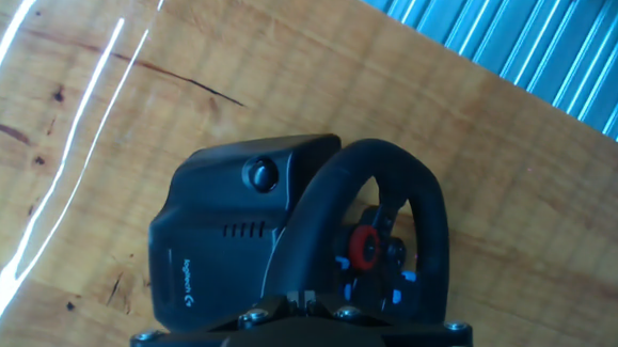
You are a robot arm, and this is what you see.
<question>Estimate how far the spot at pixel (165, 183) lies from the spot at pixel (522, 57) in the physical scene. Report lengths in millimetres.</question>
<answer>447 mm</answer>
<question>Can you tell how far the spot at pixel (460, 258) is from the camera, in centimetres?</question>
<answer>59.9 cm</answer>
